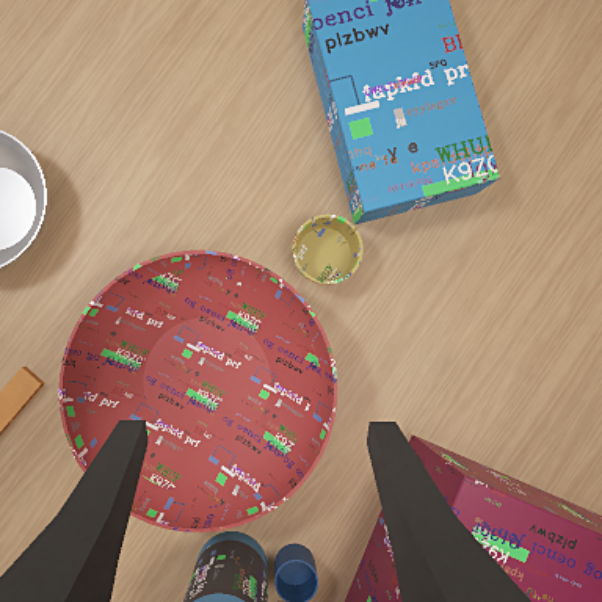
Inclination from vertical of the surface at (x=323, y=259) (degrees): 90 degrees
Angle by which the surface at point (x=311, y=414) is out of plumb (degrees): 42 degrees
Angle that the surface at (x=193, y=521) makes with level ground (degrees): 73 degrees
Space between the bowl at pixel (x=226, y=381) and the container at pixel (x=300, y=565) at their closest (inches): 1.9 inches
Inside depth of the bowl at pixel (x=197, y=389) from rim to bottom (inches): 1.8 inches
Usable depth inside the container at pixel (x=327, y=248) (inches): 1.0 inches
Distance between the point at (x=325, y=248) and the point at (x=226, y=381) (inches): 4.9 inches
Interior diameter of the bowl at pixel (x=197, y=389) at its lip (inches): 7.0 inches
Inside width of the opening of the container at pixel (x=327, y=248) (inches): 1.8 inches
